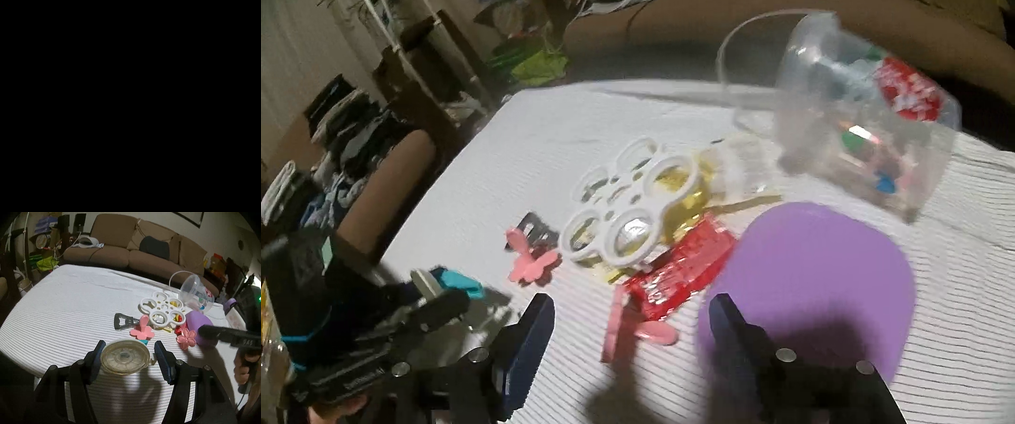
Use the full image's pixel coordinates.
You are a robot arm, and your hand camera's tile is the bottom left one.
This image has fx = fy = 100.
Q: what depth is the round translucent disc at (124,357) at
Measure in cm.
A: Close to 11.1 cm.
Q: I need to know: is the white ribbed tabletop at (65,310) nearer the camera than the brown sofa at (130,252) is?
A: yep
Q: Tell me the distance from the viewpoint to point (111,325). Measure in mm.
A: I'd say 187 mm.
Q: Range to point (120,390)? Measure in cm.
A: The depth is 11.2 cm.
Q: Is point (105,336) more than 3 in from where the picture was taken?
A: yep
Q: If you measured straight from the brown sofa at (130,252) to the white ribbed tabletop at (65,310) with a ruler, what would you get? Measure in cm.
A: Looks like 91.8 cm.
